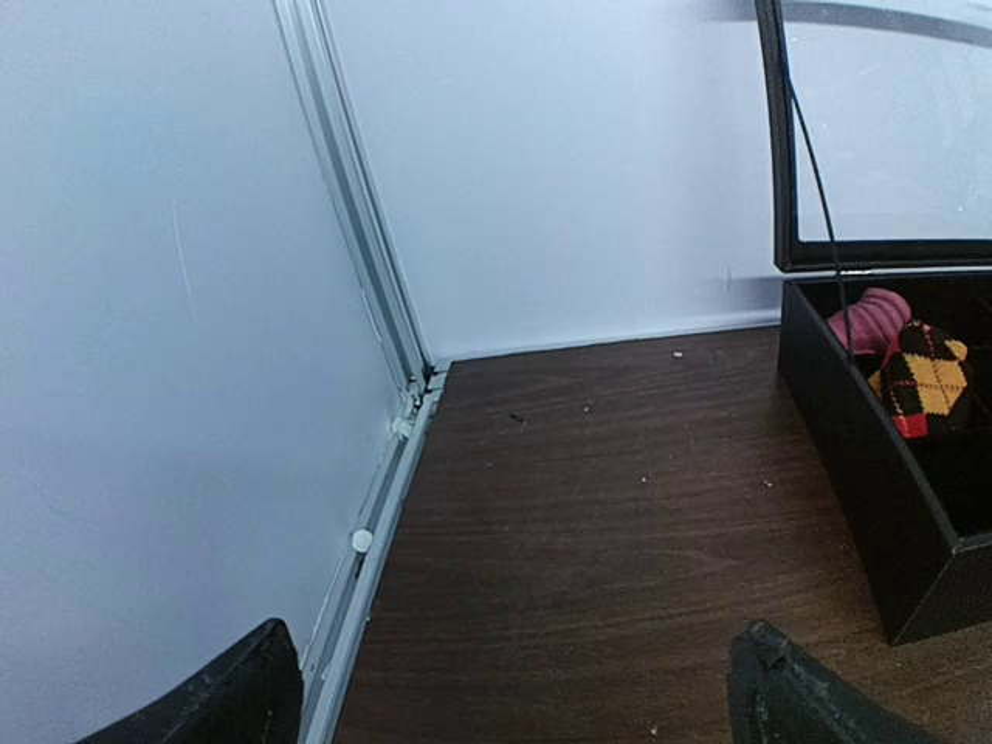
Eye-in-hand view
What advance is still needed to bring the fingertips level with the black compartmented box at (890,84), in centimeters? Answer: About 27 cm.
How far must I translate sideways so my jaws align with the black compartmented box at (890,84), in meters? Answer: Right: 0.28 m.
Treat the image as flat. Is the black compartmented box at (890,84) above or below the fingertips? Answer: Above.
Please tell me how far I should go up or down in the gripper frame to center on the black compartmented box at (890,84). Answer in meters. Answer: Up: 0.18 m.
